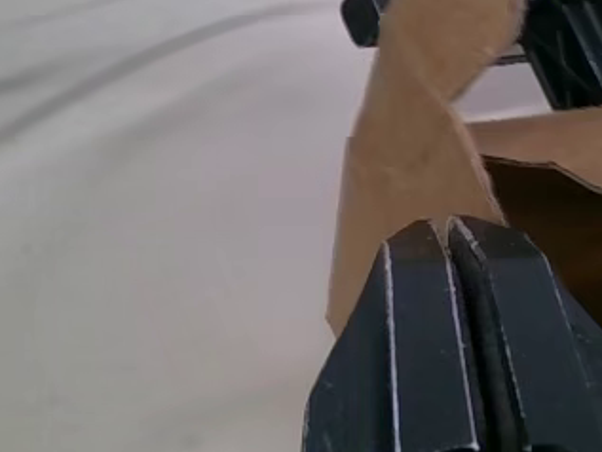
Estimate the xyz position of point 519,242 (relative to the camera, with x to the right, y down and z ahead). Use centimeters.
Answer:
(2.4, 0.2, 7.8)

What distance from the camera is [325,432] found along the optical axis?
0.063 metres

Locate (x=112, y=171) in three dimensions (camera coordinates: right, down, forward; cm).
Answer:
(-5.6, -1.6, 23.2)

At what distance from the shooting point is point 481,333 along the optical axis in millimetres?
68

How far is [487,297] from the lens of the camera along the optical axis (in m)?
0.070

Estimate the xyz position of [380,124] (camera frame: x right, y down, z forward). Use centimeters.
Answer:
(1.3, -1.7, 12.3)

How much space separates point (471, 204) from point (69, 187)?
0.157m

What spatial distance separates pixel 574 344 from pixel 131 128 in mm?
198

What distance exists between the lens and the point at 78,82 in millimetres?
253

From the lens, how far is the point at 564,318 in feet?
0.222

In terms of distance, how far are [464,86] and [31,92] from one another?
181 mm

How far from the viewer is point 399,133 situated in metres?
0.118

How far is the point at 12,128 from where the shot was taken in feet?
0.794

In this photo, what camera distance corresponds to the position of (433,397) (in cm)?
6.1

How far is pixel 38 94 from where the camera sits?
0.251 meters
